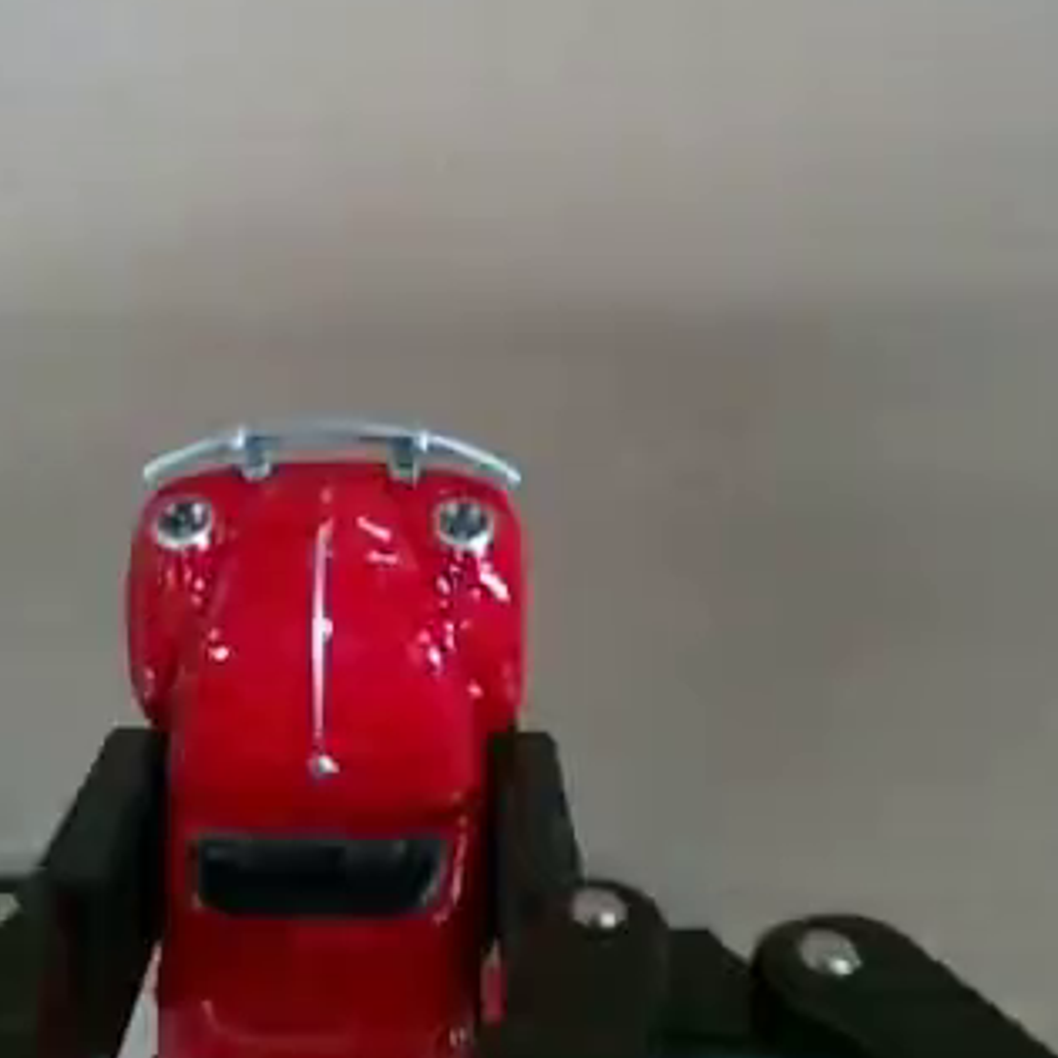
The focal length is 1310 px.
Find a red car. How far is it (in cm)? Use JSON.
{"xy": [327, 572], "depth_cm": 13.6}
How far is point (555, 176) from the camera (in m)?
0.297
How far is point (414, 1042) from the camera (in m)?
0.128
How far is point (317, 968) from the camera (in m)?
0.127
